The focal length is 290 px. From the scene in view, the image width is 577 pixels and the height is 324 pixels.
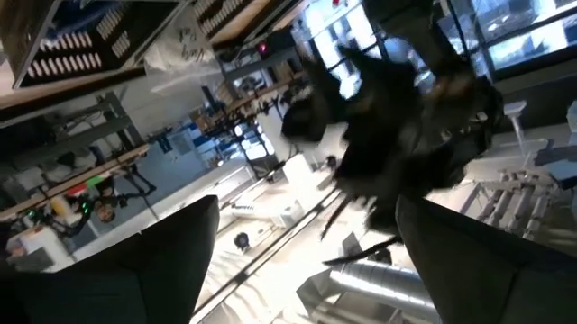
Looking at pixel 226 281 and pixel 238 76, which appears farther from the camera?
pixel 238 76

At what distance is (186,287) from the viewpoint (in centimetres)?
7.9

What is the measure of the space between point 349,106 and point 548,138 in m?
3.853

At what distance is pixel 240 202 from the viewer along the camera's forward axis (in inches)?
180.69

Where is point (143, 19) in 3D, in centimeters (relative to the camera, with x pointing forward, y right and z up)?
(30.1, -14.8, 14.6)

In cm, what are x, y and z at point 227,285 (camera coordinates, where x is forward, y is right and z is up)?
(306.2, -62.1, -130.8)

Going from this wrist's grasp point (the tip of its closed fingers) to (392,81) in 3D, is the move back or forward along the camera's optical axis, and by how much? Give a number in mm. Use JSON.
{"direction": "forward", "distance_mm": 137}

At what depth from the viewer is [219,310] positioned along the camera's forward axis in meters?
2.940

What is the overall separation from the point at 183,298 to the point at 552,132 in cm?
413.3

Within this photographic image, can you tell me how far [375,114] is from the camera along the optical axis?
0.266 meters

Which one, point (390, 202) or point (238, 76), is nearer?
point (390, 202)

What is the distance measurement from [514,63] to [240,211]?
157.47 inches

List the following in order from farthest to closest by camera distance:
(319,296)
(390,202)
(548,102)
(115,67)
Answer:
1. (548,102)
2. (319,296)
3. (115,67)
4. (390,202)

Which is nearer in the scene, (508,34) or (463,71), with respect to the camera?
(463,71)

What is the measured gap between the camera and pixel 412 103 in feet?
0.800

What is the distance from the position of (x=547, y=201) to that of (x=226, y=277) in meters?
3.279

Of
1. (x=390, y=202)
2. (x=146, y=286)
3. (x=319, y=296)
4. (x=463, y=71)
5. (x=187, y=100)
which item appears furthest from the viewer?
(x=187, y=100)

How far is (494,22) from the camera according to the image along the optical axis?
3247mm

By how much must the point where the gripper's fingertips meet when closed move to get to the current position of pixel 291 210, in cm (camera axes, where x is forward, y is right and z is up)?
(410.0, 5.3, -68.9)

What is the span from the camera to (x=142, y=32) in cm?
31.4

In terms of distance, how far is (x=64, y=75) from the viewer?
1.026 feet

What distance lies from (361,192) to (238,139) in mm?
4181

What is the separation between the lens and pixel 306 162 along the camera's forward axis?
4.682 metres

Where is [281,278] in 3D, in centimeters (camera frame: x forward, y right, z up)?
(300.9, -5.6, -120.9)

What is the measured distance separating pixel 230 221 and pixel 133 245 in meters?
4.655

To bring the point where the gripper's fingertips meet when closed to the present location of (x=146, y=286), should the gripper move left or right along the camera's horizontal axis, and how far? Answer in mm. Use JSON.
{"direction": "left", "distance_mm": 40}

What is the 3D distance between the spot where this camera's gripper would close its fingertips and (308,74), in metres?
0.168
